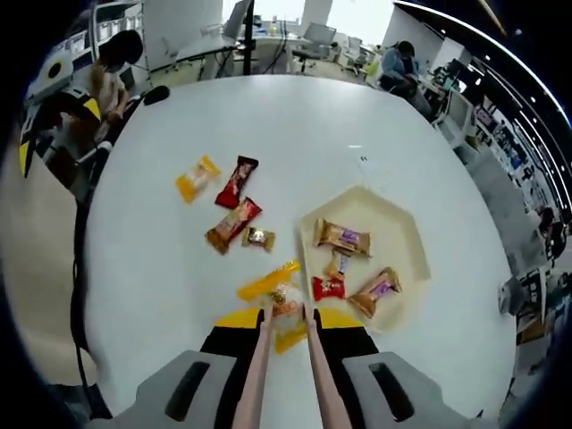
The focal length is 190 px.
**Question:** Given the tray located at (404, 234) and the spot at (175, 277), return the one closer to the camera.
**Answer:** spot at (175, 277)

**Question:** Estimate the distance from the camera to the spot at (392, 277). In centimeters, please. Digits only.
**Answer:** 22.6

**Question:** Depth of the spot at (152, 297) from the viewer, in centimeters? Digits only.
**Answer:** 18.9

